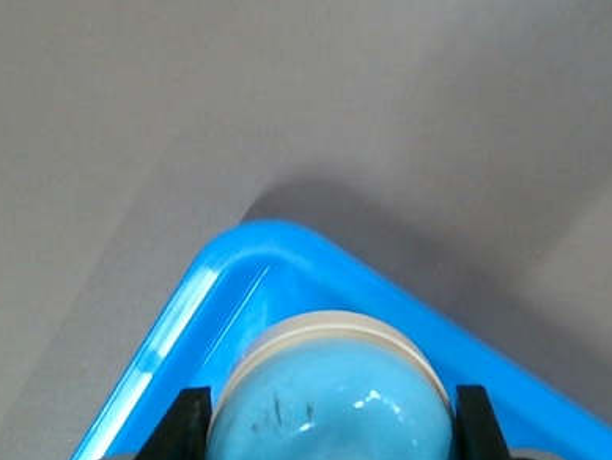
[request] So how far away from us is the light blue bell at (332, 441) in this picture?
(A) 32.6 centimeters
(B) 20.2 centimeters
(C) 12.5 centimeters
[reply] (C)
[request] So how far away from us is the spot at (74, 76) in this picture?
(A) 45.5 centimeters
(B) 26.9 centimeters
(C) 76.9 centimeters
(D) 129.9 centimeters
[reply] (B)
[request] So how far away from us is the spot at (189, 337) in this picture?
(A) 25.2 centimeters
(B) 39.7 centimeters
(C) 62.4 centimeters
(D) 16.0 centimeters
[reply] (A)
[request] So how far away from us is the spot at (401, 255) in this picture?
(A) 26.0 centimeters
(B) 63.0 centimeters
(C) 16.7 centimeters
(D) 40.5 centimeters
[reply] (A)
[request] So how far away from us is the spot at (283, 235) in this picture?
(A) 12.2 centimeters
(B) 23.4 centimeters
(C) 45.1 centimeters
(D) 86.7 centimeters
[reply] (B)
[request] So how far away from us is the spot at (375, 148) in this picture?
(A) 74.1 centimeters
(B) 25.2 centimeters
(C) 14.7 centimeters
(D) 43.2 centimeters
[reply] (B)
